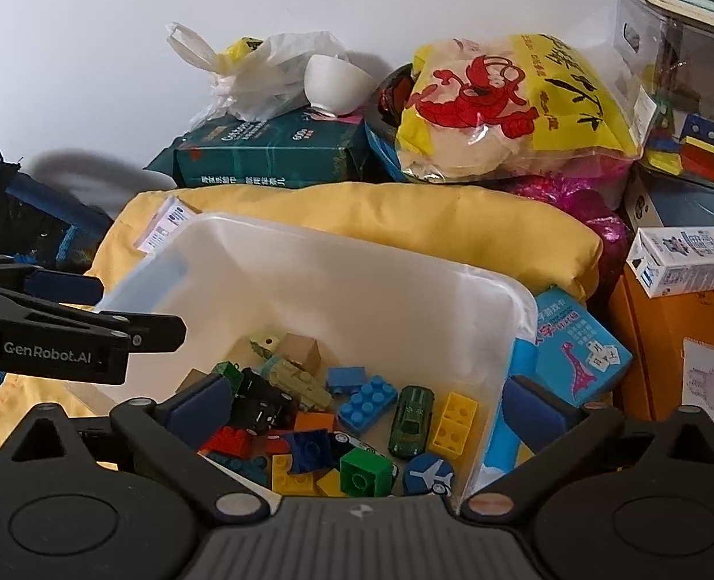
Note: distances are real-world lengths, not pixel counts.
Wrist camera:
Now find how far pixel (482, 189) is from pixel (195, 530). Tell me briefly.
Approximately 425 mm.

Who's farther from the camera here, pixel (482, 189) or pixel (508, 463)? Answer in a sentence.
It would be pixel (482, 189).

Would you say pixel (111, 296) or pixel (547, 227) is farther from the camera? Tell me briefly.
Pixel (547, 227).

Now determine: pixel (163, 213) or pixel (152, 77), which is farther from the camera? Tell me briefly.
Pixel (152, 77).

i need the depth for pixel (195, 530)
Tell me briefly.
Roughly 50 mm from the viewpoint.

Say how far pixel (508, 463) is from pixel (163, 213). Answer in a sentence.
They're about 493 mm apart.

